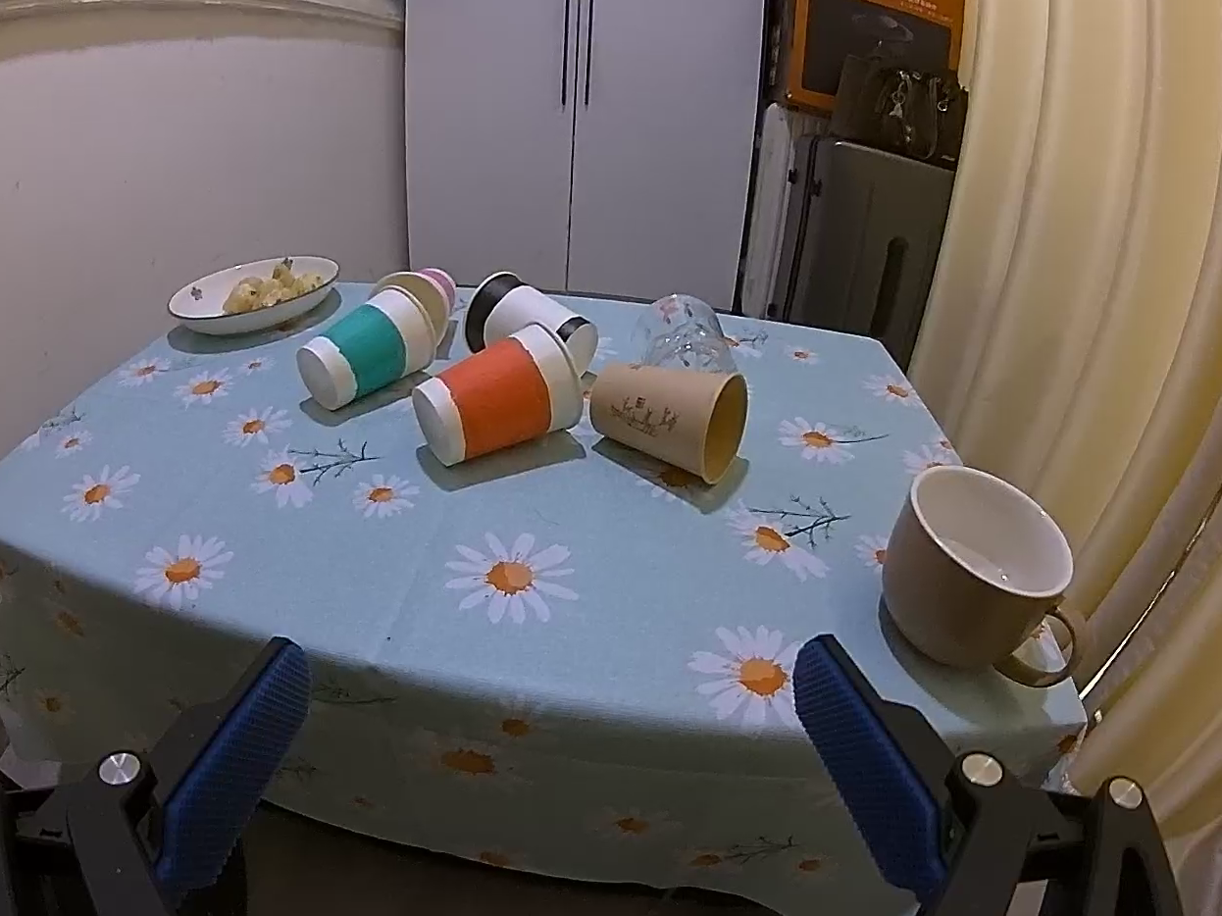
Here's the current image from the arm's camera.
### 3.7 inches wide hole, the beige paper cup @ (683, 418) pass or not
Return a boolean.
true

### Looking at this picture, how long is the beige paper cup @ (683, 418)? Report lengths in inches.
4.0 inches

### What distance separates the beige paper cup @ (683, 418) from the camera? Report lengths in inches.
13.6 inches

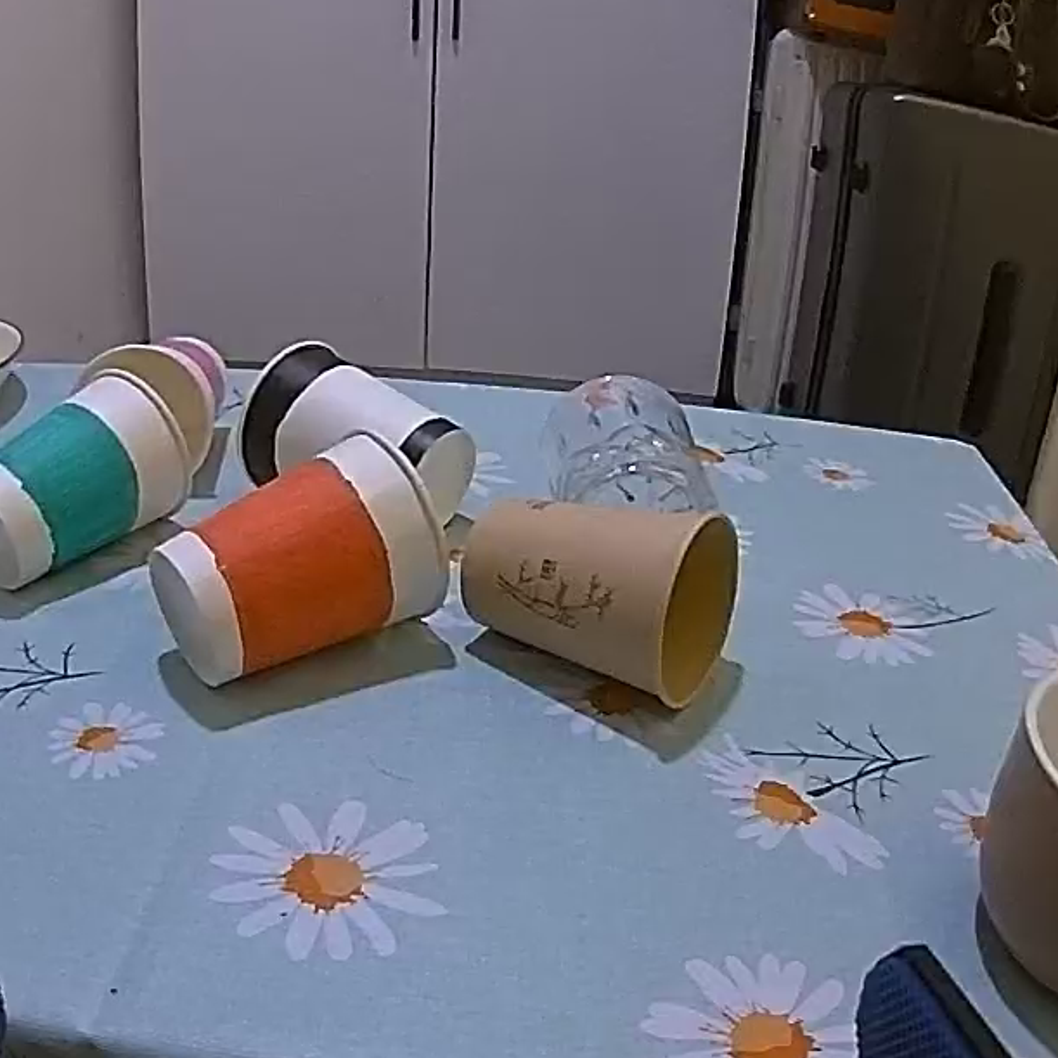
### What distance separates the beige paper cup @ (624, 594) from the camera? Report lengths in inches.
13.8 inches

